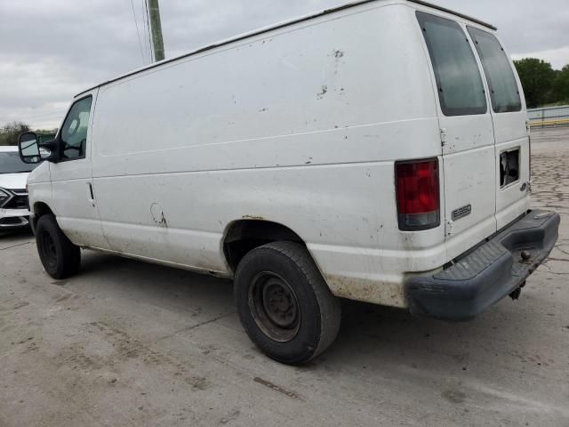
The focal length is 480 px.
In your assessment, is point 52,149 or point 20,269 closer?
point 52,149

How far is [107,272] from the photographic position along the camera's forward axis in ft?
19.8

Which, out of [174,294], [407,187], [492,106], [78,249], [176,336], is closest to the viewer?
[407,187]

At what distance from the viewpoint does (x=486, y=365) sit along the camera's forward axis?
311 centimetres

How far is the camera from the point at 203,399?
2955mm

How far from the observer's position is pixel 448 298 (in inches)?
99.0

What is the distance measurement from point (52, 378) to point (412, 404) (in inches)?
95.9

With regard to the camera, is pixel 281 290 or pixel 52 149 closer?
pixel 281 290

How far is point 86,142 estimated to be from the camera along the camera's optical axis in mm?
4715

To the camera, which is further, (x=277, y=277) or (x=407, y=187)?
(x=277, y=277)

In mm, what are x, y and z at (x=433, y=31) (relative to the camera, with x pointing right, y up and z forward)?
(865, 1056, 2807)

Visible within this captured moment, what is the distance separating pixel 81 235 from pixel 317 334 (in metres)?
3.28

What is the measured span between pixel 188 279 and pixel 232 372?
2275 millimetres

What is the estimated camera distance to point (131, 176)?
416 centimetres

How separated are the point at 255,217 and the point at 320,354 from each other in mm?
1070

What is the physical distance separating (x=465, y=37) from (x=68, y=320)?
13.3 feet

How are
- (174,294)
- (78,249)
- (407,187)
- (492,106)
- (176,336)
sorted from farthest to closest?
(78,249) → (174,294) → (176,336) → (492,106) → (407,187)

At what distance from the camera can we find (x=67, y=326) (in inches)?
169

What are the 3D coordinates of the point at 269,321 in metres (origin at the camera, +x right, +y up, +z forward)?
(-0.10, -0.76, 3.42)

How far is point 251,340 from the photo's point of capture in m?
3.53

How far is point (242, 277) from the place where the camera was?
3.38 m

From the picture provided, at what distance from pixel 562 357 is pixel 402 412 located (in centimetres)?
122

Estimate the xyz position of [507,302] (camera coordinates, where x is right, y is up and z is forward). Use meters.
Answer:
(1.86, -0.74, 4.03)
